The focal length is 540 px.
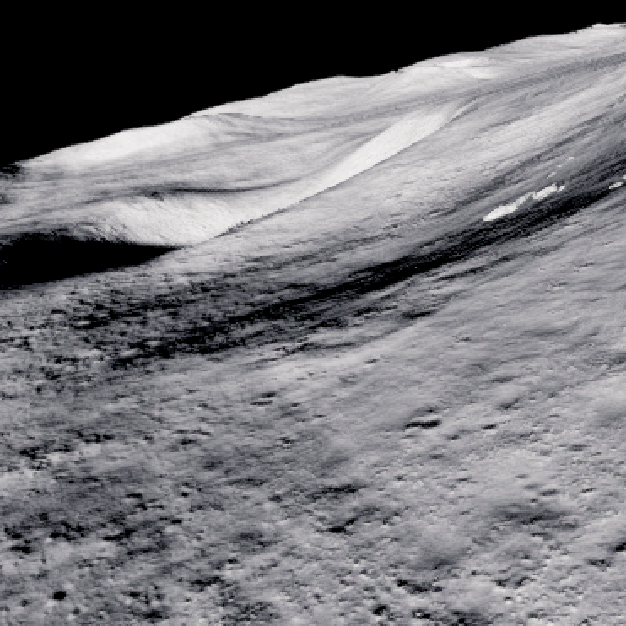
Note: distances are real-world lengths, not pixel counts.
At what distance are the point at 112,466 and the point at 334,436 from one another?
759 centimetres

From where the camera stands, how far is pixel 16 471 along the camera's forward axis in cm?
1923

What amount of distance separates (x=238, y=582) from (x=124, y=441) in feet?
32.0

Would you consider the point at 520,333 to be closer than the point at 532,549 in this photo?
No

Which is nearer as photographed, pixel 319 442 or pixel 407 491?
pixel 407 491

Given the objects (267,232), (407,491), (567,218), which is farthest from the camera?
(267,232)

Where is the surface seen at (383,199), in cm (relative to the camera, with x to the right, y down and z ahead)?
(702, -1088, 5138)

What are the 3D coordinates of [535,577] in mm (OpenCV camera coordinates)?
(3165, 3748, 7316)

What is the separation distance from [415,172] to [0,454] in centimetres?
4414

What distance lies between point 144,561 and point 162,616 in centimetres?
198

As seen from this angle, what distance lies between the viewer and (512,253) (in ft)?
63.6

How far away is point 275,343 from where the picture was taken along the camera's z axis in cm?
2251

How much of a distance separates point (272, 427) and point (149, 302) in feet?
97.6

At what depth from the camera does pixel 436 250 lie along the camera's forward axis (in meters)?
27.1

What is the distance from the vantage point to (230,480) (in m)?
13.5

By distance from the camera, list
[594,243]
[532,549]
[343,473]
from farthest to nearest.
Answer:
[594,243] → [343,473] → [532,549]

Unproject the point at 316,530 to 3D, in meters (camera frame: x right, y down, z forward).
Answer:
(0.12, 4.13, 10.35)

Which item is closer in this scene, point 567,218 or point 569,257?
point 569,257

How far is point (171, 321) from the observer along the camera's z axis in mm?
34823

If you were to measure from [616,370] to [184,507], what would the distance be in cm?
1014

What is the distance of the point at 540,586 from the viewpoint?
282 inches

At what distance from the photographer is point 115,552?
1261 cm

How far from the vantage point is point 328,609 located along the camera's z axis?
8.55m
